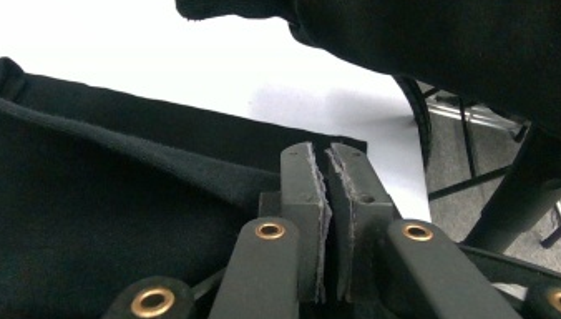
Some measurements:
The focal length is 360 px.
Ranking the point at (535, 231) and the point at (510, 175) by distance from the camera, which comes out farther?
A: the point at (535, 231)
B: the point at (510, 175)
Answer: A: the point at (535, 231)
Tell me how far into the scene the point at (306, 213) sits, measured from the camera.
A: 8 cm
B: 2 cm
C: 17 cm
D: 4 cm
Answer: A: 8 cm
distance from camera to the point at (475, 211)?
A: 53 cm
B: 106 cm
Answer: B: 106 cm
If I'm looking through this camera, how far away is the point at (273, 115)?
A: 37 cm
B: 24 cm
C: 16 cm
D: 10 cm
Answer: B: 24 cm
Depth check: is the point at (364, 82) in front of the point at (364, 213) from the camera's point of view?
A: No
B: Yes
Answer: A: No
